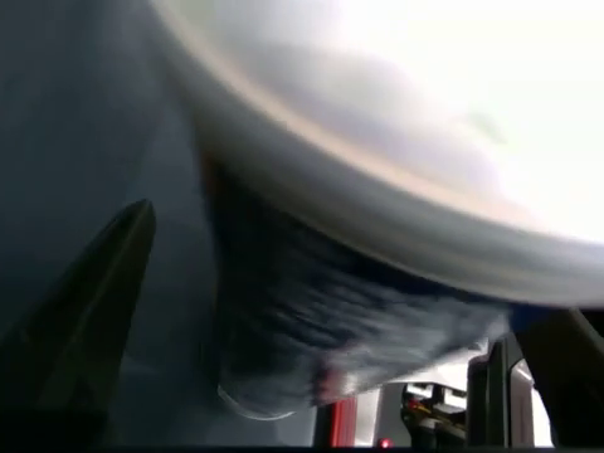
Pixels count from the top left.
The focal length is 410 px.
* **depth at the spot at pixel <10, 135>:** 255 millimeters.
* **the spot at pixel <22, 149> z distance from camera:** 251 millimeters.
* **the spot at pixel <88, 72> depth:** 291 millimeters.
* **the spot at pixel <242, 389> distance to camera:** 169 millimeters.
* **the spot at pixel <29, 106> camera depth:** 268 millimeters.
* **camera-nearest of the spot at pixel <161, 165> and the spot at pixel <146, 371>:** The spot at pixel <146, 371>.
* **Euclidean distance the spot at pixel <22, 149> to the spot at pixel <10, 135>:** 14 millimeters.
